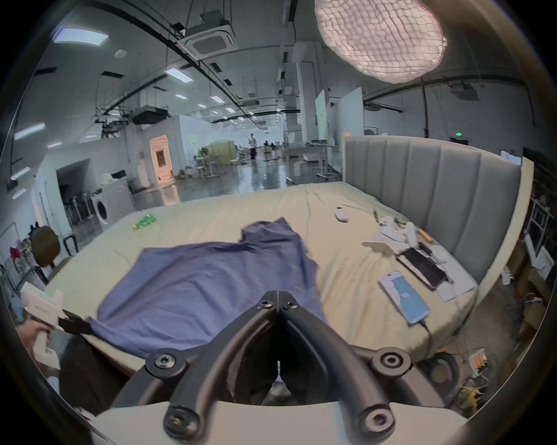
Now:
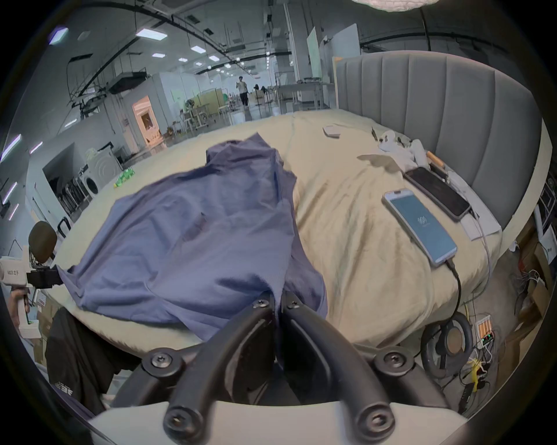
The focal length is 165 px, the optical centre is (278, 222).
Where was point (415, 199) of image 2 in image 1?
[402, 279]
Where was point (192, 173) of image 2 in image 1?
[229, 247]
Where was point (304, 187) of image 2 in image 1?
[323, 273]
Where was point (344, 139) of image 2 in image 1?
[352, 223]
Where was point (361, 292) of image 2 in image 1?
[362, 344]
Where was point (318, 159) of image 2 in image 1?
[332, 246]
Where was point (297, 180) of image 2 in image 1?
[318, 267]
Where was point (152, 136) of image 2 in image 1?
[164, 175]
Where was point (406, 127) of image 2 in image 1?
[402, 204]
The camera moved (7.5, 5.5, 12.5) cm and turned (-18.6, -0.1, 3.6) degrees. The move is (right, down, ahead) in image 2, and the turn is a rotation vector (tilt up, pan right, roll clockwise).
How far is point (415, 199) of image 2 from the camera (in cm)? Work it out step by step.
Match in image 1: (402, 279)
Lens distortion: too large to triangulate
Depth by eye: about 23.1 cm
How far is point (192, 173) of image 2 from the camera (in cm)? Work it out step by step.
Match in image 1: (229, 247)
Lens distortion: too large to triangulate
Depth by eye: about 41.3 cm
